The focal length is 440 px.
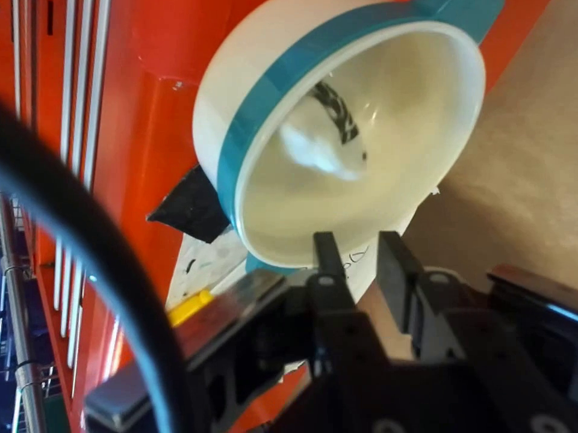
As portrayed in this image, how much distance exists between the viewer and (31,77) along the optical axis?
498 millimetres

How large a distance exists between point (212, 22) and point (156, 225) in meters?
0.109

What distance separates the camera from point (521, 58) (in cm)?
49.6

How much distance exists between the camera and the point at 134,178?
0.218 m

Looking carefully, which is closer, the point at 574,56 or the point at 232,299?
the point at 232,299

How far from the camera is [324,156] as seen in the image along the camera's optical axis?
22.1cm

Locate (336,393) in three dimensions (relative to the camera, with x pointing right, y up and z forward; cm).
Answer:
(0.8, -3.1, 7.7)

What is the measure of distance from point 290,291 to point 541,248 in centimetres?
49.9

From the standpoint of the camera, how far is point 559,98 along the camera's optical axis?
482 millimetres

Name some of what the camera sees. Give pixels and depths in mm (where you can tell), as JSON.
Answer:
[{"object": "teal band", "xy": [237, 120]}, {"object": "white toy", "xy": [315, 141], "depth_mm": 216}]

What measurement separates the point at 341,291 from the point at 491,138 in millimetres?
503

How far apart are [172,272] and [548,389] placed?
22.5 centimetres

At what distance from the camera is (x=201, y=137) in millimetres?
180

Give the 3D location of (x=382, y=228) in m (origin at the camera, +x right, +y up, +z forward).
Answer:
(0.050, -0.006, 0.235)

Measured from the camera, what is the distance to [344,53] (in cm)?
13.9

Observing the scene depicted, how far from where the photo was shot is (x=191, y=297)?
29.6 cm

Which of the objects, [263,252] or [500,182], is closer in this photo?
[263,252]

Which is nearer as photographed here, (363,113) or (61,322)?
(363,113)
